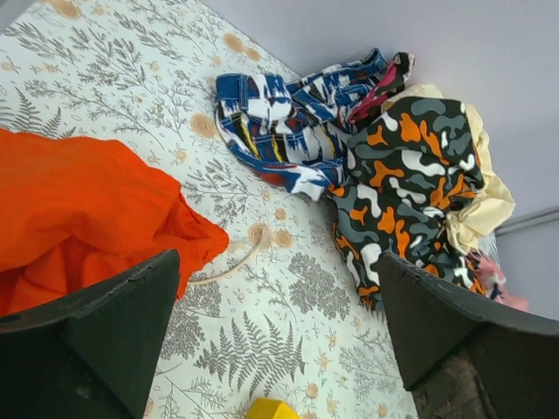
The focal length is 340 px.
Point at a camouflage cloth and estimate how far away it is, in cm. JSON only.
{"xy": [414, 170], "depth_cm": 46.4}
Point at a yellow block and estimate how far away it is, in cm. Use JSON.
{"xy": [271, 406], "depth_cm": 37.2}
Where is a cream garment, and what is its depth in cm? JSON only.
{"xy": [472, 223], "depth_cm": 56.0}
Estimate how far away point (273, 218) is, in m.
0.516
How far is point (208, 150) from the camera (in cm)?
48.9
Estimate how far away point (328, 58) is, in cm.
63.0
